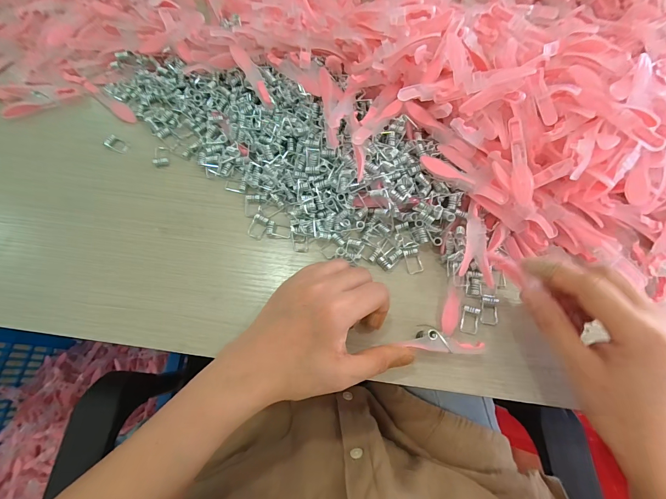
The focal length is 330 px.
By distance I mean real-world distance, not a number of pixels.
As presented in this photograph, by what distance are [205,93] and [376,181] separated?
0.685ft

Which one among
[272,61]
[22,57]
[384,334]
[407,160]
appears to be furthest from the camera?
[22,57]

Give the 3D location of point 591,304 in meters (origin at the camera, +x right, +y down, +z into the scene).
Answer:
(0.157, 0.033, 0.198)

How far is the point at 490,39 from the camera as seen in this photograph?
32.3 cm

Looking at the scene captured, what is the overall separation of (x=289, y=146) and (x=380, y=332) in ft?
0.643

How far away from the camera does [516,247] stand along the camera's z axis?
0.286m

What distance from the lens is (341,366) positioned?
21.6cm

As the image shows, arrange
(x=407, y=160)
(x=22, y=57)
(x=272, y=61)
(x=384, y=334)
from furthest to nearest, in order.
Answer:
(x=22, y=57), (x=272, y=61), (x=407, y=160), (x=384, y=334)

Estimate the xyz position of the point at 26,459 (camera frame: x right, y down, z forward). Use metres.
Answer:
(-0.565, 0.387, 0.601)

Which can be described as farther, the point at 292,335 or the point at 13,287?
the point at 13,287

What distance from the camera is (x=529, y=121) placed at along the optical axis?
11.19 inches

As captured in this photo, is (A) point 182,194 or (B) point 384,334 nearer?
(B) point 384,334

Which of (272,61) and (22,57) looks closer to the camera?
(272,61)

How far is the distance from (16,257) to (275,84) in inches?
11.29

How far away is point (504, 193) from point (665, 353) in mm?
145

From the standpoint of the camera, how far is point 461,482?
276 millimetres

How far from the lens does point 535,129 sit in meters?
0.282

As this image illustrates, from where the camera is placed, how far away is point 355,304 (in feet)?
0.724

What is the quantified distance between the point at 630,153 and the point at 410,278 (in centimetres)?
19.9

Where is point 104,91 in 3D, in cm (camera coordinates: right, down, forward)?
(-25.0, -17.3, 35.7)

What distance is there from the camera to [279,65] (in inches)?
13.01

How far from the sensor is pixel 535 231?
0.922 feet

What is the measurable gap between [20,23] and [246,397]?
0.518 m
